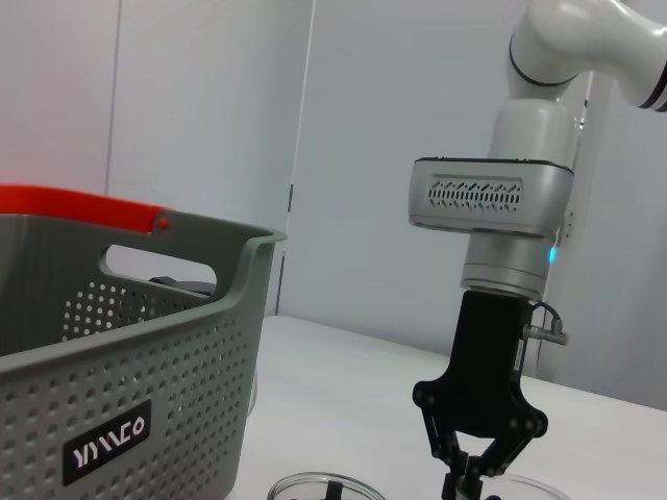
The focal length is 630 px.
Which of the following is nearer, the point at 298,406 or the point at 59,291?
the point at 59,291

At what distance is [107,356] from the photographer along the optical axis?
0.292 metres

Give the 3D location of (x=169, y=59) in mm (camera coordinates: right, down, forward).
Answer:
(-167, -207, 680)

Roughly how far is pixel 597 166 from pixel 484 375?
538 mm

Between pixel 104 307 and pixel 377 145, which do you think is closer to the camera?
pixel 104 307

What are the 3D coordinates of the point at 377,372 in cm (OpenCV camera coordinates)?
(6.3, 14.6, 78.5)

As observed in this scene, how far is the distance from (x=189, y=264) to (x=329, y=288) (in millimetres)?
267

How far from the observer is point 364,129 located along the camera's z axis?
0.937 metres

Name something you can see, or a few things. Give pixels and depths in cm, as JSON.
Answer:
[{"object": "bin", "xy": [105, 345], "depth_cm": 28.2}]

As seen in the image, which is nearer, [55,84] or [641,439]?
[55,84]

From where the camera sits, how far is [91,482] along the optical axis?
0.297 meters

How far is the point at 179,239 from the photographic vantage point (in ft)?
1.644

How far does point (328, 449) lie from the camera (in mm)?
559

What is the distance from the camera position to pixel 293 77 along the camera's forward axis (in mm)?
931

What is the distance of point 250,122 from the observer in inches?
33.26

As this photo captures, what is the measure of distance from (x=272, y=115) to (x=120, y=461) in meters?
0.655

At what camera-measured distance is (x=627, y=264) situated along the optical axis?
2.758 ft

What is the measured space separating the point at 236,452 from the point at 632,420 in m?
0.508
